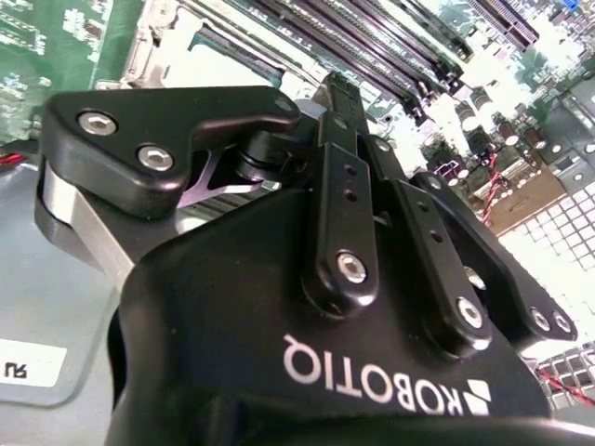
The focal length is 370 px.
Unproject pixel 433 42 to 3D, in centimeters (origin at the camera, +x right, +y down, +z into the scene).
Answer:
(5.8, -7.7, 15.6)

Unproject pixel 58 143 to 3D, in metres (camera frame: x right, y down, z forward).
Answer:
(-0.044, -0.015, 0.068)

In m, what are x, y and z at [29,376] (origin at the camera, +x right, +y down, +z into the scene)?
(-0.111, 0.064, 0.151)

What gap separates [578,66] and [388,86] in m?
0.088

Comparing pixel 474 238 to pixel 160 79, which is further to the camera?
pixel 160 79

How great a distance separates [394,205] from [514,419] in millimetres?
50

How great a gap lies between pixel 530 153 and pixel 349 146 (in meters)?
0.145

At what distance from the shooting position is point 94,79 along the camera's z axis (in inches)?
6.74

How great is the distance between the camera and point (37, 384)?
0.151 metres

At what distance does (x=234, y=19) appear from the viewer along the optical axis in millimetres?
150

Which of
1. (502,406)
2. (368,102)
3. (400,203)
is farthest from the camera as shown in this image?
(368,102)

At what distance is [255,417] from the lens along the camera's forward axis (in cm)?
4.5

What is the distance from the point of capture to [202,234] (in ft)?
0.209

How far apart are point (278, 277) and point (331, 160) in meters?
0.036

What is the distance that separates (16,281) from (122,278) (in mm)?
137

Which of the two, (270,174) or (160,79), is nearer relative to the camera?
(270,174)

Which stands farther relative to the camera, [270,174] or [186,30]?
[186,30]

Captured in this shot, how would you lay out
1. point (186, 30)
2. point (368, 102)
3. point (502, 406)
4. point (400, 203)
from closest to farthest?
point (502, 406), point (400, 203), point (186, 30), point (368, 102)

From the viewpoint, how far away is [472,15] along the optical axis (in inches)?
5.93

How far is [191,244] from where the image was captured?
61 millimetres

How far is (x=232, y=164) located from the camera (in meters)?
0.104

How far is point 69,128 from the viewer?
0.219 feet

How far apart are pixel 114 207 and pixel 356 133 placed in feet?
0.243
